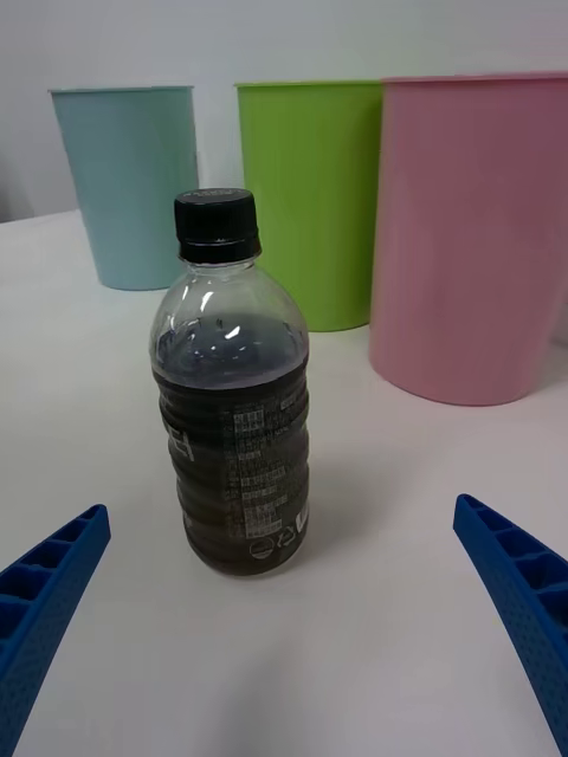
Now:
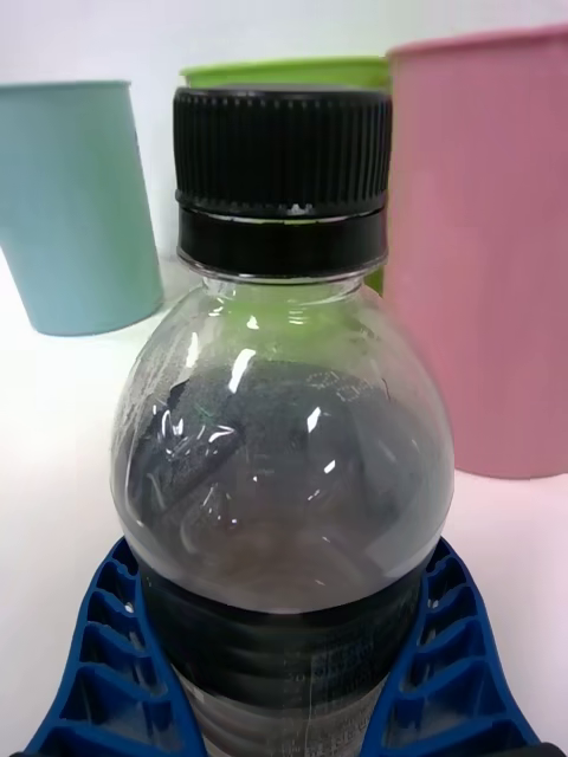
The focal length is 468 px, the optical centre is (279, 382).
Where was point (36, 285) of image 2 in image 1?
[107, 247]
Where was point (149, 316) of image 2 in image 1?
hidden
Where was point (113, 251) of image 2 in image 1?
[170, 223]
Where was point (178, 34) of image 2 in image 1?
[235, 45]
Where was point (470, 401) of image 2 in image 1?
[432, 343]
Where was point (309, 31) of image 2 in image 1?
[342, 49]
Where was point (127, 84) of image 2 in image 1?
[190, 88]
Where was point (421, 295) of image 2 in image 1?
[399, 260]
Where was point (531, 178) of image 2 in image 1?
[470, 175]
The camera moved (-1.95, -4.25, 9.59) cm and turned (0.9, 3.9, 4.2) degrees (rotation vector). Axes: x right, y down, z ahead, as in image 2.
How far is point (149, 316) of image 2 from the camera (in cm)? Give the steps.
Same point in image 1: hidden, so can't triangulate
Depth ≈ 52.2 cm
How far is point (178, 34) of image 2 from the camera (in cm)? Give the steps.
Same point in image 1: (235, 45)
Lens distortion: too large to triangulate
Depth ≈ 49.2 cm
